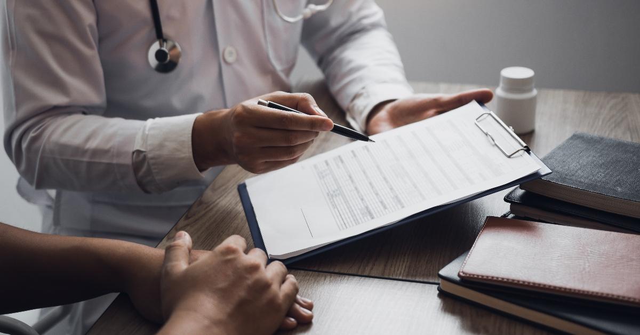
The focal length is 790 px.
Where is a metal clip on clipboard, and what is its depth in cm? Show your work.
Position in the image: (506, 128)
Opposite edges: (479, 116), (528, 152)
Size in pixels = √((528 - 479)² + (152 - 116)²) = 61 px
Real size ≈ 6.5 cm
Distance from the camera = focal length · real size / size in pixels = 790 · 6.5 / 61 = 84.2 cm
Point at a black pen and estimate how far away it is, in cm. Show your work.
Position in the image: (336, 127)
Opposite edges: (258, 100), (374, 141)
Size in pixels = √((374 - 258)² + (141 - 100)²) = 123 px
Real size ≈ 13.4 cm
Distance from the camera = focal length · real size / size in pixels = 790 · 13.4 / 123 = 86.1 cm
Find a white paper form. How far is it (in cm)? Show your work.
Position in the image: (380, 181)
Opposite edges: (256, 217), (528, 156)
Size in pixels = √((528 - 256)² + (217 - 156)²) = 279 px
Real size ≈ 29.6 cm
Distance from the camera = focal length · real size / size in pixels = 790 · 29.6 / 279 = 83.8 cm
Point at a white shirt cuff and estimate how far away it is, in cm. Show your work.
Position in the image: (165, 153)
Opposite edges: (154, 192), (175, 117)
Size in pixels = √((175 - 154)² + (192 - 117)²) = 78 px
Real size ≈ 8.9 cm
Distance from the camera = focal length · real size / size in pixels = 790 · 8.9 / 78 = 90.1 cm
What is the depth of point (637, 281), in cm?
66.2
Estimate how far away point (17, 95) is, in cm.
90.5
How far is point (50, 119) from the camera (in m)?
0.92
